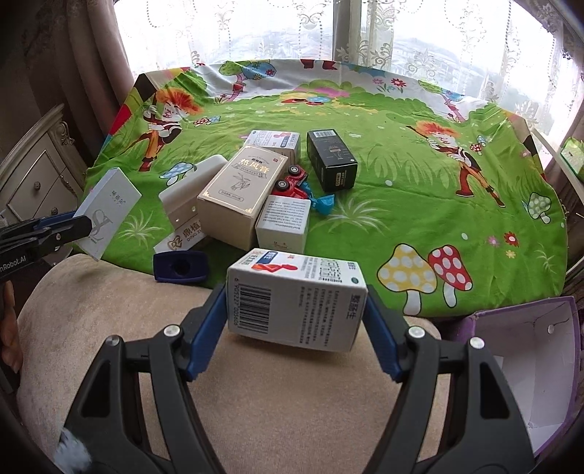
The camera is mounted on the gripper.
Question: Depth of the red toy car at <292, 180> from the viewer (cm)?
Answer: Depth: 23.1 cm.

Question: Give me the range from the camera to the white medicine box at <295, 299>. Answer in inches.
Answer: The white medicine box at <295, 299> sits about 3.9 in away.

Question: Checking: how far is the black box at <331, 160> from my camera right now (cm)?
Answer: It's roughly 24.0 cm from the lens.

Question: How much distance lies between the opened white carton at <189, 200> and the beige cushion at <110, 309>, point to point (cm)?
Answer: It's about 12.6 cm.

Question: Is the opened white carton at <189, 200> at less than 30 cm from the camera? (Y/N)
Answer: Y.

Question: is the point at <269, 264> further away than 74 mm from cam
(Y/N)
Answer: Y.

